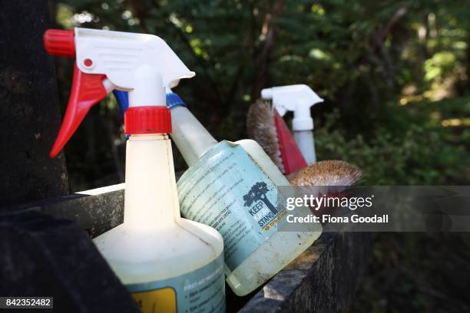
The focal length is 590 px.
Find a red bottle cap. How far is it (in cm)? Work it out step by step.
Position in the image: (147, 120)
Endpoints: (124, 121), (170, 120)
Apparent size = sqrt((170 - 124)**2 + (121 - 120)**2) = 46 px
Physical size ~ 3.5 cm
Depth = focal length * physical size / apparent size = 590 * 3.5 / 46 = 44.9 cm
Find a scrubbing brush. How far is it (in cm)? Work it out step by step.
Position in the image: (274, 136)
Endpoints: (253, 104), (296, 170)
Apparent size = sqrt((296 - 253)**2 + (170 - 104)**2) = 79 px
Physical size ~ 8.9 cm
Depth = focal length * physical size / apparent size = 590 * 8.9 / 79 = 66.5 cm
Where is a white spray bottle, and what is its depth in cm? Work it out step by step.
Position in the image: (236, 201)
Endpoints: (171, 93), (279, 270)
Apparent size = sqrt((279 - 171)**2 + (270 - 93)**2) = 207 px
Physical size ~ 17.5 cm
Depth = focal length * physical size / apparent size = 590 * 17.5 / 207 = 49.9 cm
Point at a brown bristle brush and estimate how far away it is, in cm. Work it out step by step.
Position in the image: (264, 130)
Endpoints: (254, 103), (282, 172)
Apparent size = sqrt((282 - 254)**2 + (172 - 103)**2) = 74 px
Physical size ~ 8.5 cm
Depth = focal length * physical size / apparent size = 590 * 8.5 / 74 = 67.8 cm
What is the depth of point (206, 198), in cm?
50.4
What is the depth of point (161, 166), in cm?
45.7
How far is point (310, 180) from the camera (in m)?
0.57
